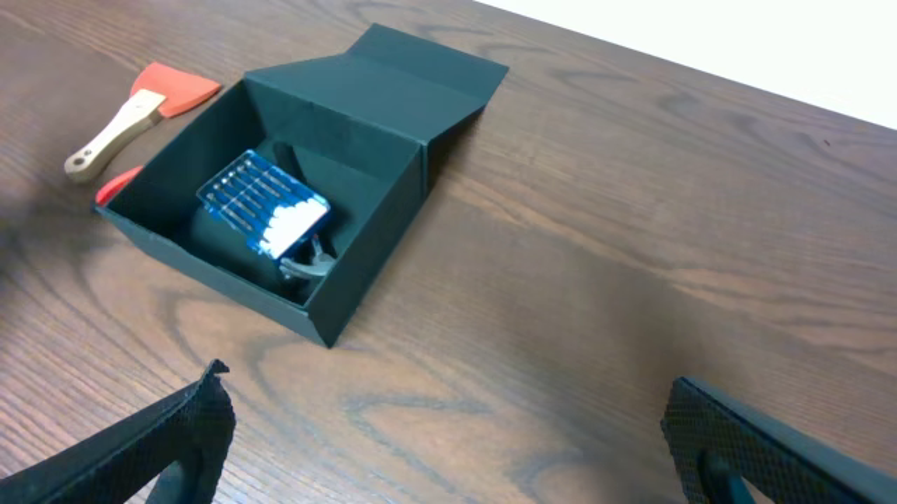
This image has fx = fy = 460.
Horizontal alignment with the box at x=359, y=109 requires moving which way, left or right? Tell me briefly.
I'm going with left.
In the direction the fingers point, how far is the box ahead of the jaws? Round it. Tell me briefly.
38 cm more.
